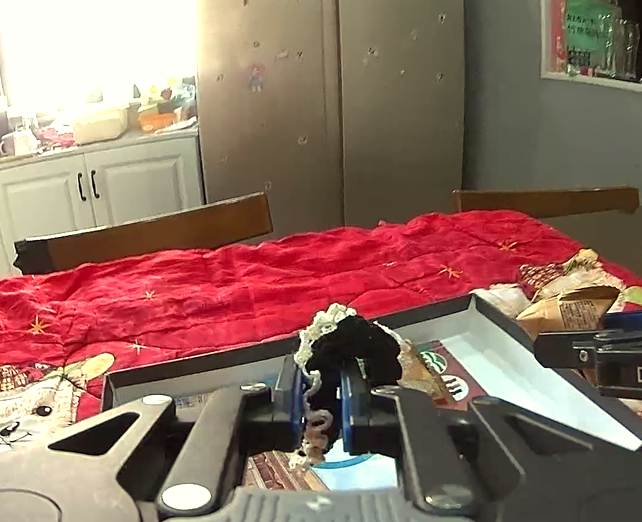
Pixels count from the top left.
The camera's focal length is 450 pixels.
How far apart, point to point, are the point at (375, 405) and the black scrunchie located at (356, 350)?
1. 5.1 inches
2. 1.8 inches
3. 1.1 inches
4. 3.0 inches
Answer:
2
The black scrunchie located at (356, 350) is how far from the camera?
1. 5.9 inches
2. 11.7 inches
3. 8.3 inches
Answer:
1
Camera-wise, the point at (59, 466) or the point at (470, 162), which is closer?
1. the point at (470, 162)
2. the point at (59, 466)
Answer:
2
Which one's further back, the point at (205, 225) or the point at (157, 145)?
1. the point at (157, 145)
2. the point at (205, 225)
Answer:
1
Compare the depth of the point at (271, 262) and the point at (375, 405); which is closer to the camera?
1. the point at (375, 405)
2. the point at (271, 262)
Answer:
1
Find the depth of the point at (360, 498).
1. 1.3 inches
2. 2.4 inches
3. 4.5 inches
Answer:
2
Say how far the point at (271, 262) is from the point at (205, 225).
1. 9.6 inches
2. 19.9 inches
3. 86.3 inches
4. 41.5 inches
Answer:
1
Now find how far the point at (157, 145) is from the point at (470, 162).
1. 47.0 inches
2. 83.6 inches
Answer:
1
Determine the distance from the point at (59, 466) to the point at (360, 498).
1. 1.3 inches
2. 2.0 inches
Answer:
2
